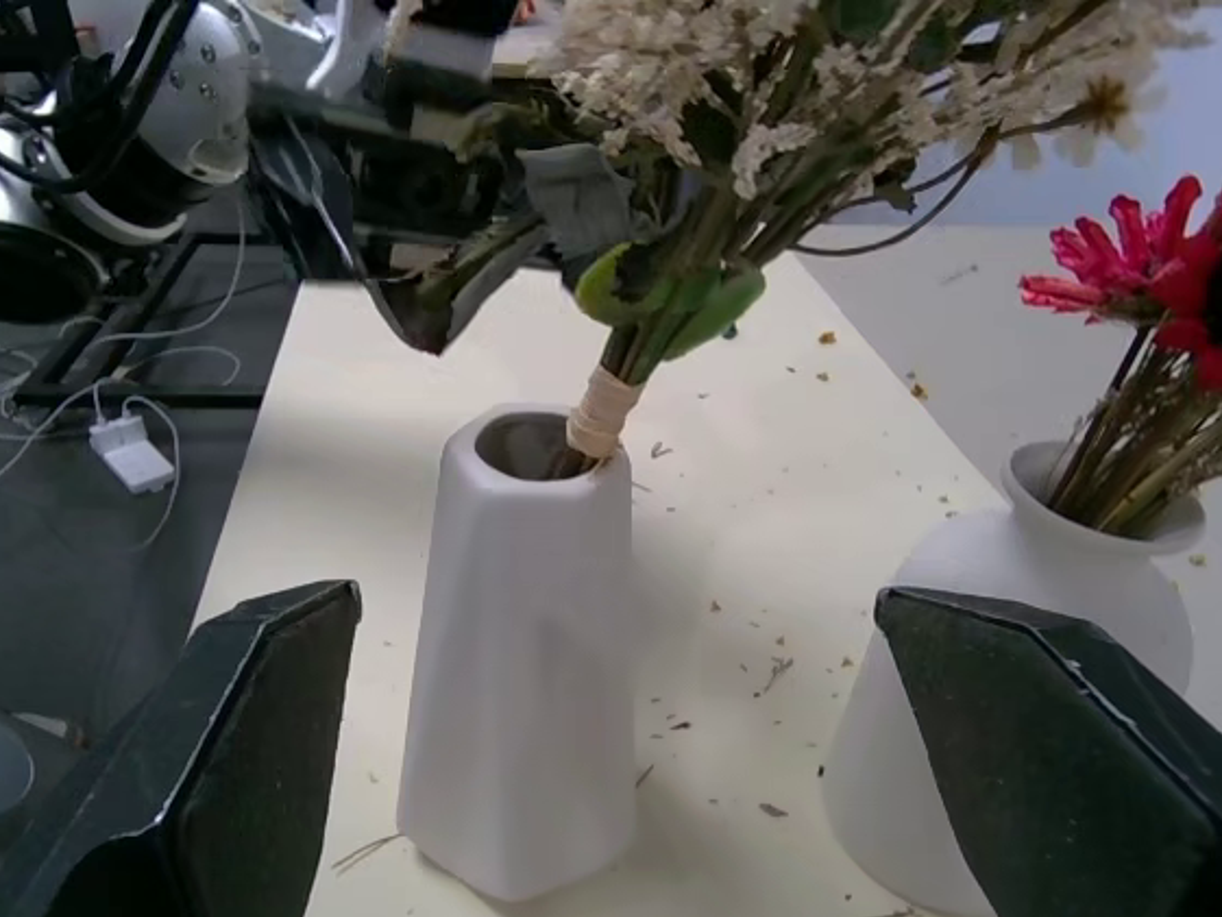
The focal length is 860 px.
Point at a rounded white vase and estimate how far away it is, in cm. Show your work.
Pixel: (515, 796)
Opposite edges: (417, 653), (630, 653)
Size in the image = 630 − 417 = 213 px
Actual size ≈ 5.6 cm
Depth = focal length × actual size ÷ size in the image = 860 × 5.6 ÷ 213 = 22.6 cm
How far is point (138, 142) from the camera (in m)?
0.322
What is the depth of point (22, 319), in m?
0.375
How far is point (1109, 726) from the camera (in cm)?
6.6
